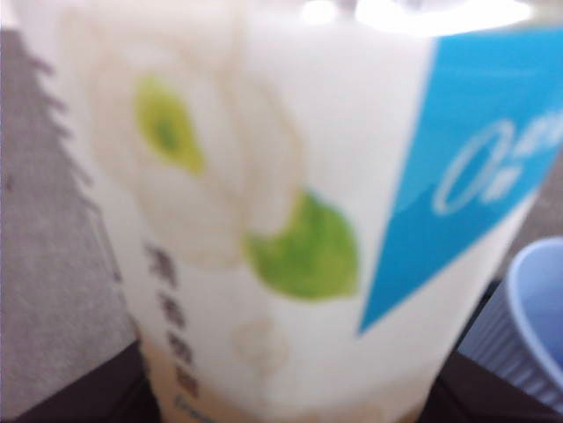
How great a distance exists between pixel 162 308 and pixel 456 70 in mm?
53

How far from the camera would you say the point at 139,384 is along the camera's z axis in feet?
0.259

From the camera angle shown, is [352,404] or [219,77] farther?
[352,404]

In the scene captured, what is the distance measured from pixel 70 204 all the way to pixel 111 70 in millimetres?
294

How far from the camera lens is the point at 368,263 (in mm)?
52

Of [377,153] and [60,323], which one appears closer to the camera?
[377,153]

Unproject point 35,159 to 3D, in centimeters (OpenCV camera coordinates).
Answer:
(-21.0, -4.4, 33.4)

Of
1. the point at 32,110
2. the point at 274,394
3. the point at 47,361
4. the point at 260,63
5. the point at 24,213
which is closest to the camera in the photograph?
the point at 260,63

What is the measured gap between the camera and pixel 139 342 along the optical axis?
0.076m

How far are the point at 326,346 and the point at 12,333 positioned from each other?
243 mm

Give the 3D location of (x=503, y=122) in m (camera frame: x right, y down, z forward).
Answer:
(0.025, -0.010, 0.047)

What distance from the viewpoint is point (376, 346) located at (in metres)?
0.061

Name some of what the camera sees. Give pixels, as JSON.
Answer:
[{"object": "blue cup", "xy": [528, 326]}]

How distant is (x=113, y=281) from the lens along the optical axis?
26.2 cm

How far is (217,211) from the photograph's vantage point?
0.051 meters

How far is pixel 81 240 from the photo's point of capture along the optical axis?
282 mm

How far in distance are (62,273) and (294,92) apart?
26.9 cm

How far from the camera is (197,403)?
7.5 cm
